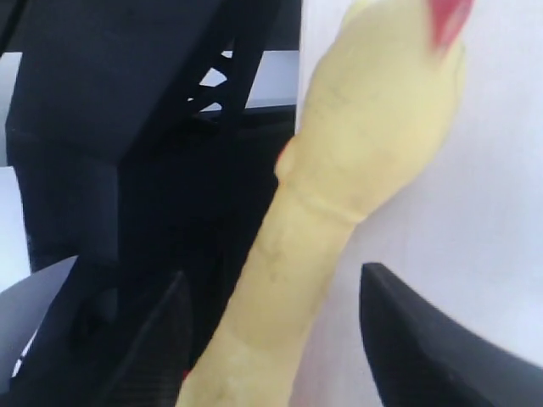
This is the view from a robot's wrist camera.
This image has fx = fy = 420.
wrist-cam TCP alignment to the rubber chicken at <338, 152> = Right 1.7 cm and up 4.3 cm.
the rubber chicken at <338, 152> forward separation from fingertips along the gripper's pointing direction = 0.5 cm.
